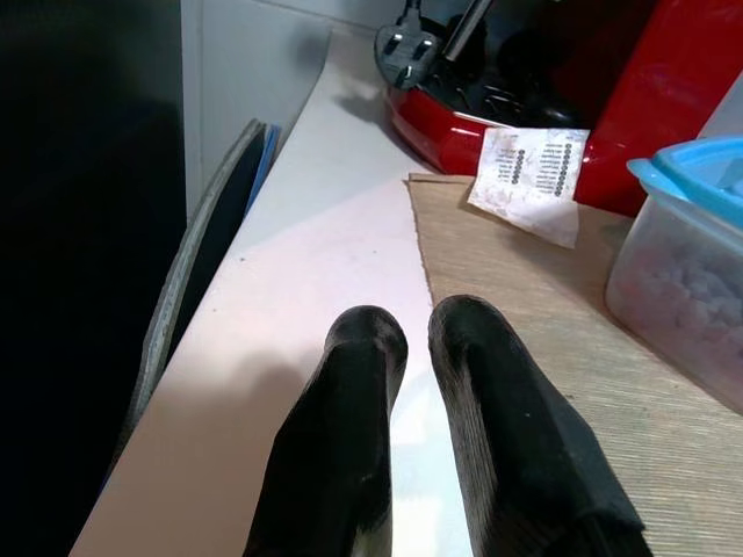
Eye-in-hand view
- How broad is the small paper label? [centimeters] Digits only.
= 7.1
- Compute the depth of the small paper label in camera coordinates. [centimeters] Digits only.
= 33.5
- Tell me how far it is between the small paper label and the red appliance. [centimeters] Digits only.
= 6.2
